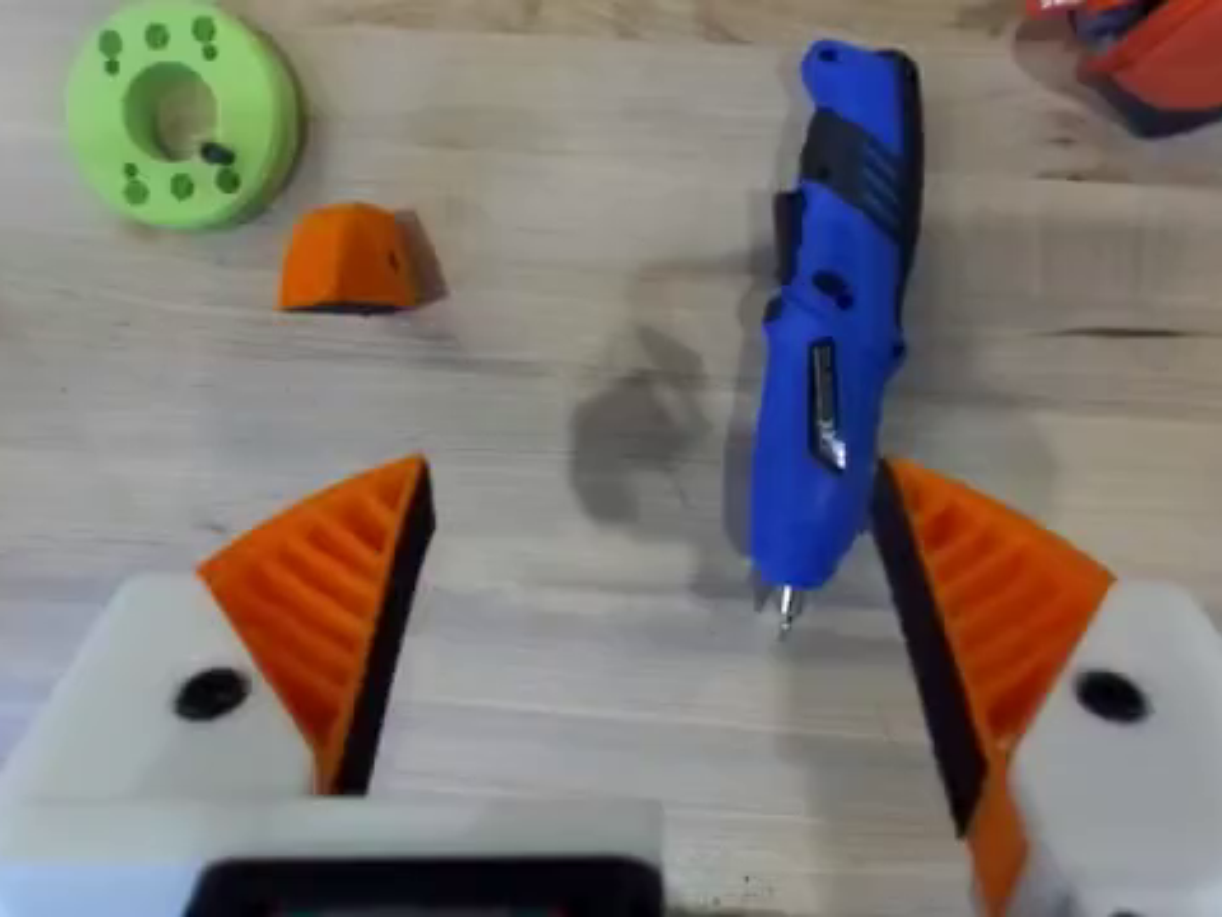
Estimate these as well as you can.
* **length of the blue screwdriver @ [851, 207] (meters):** 0.197
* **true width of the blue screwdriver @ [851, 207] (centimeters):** 5.3
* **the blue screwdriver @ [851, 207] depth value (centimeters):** 33.6
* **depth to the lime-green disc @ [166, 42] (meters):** 0.365
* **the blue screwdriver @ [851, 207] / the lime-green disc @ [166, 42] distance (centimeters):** 27.4
